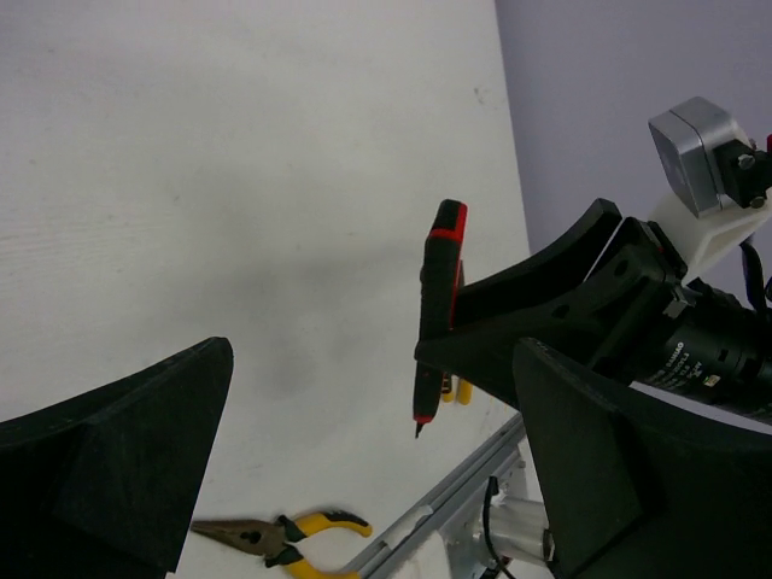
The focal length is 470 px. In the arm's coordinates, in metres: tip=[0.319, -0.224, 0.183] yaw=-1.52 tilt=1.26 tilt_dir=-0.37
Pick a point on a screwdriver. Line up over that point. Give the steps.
Screwdriver: at (440, 272)
Going straight down, the gripper lands at: (124, 360)
Gap right in the image: about 0.075 m
Gap up in the image: about 0.040 m
Image right, in the arm's axes = (cos(yaw), sin(yaw)) = (cos(-1.52), sin(-1.52)) = (0.051, -0.999)
Image up, in the arm's axes = (-sin(yaw), cos(yaw)) = (0.999, 0.051)
Move = gap right * image right + gap up * image up = 0.075 * (0.051, -0.999) + 0.040 * (0.999, 0.051) = (0.044, -0.073) m
New position = tip + move = (0.319, -0.224) + (0.044, -0.073) = (0.363, -0.297) m
Length of the move = sqrt(0.044^2 + (-0.073)^2) = 0.085 m
Lined up before moving (within 0.02 m)? 0.085 >= 0.02, so no
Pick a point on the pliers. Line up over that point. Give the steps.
Pliers: at (256, 537)
Going straight down, the gripper lands at: (124, 360)
Gap right in the image: about 0.093 m
Gap up in the image: about -0.118 m
Image right, in the arm's axes = (cos(yaw), sin(yaw)) = (cos(-1.52), sin(-1.52)) = (0.051, -0.999)
Image up, in the arm's axes = (-sin(yaw), cos(yaw)) = (0.999, 0.051)
Move = gap right * image right + gap up * image up = 0.093 * (0.051, -0.999) + (-0.118) * (0.999, 0.051) = (-0.113, -0.099) m
New position = tip + move = (0.319, -0.224) + (-0.113, -0.099) = (0.206, -0.323) m
Length of the move = sqrt((-0.113)^2 + (-0.099)^2) = 0.150 m
Lined up before moving (within 0.02 m)? 0.150 >= 0.02, so no
